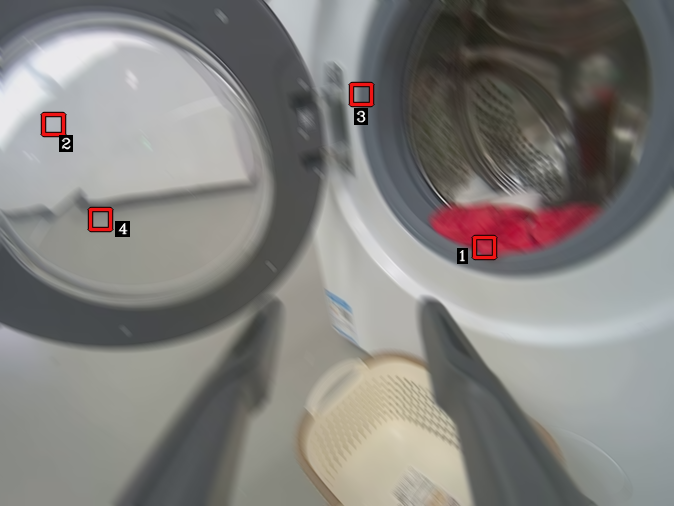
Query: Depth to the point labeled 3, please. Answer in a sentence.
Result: The point labeled 3 sits about 44.2 centimeters away.
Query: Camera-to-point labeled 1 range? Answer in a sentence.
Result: I'd say 39.5 centimeters.
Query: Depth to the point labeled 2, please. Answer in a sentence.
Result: It's roughly 33.7 centimeters from the lens.
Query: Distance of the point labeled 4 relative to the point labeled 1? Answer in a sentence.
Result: It's about 43.1 centimeters.
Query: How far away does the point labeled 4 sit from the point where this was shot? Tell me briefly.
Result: Roughly 38.2 centimeters.
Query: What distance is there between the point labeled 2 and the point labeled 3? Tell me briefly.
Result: Approximately 33.0 centimeters.
